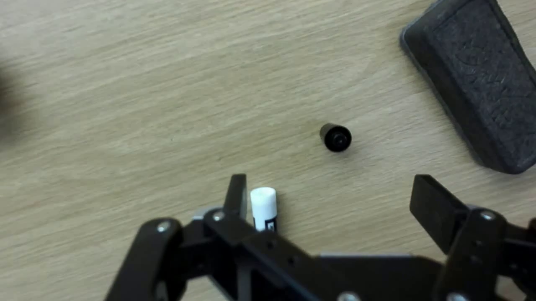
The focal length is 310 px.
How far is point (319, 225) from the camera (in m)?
0.242
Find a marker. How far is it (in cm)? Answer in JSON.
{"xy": [263, 195], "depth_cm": 22.1}
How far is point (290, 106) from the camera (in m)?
0.221
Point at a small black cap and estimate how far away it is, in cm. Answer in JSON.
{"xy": [336, 136], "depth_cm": 19.8}
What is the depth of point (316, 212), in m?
0.239
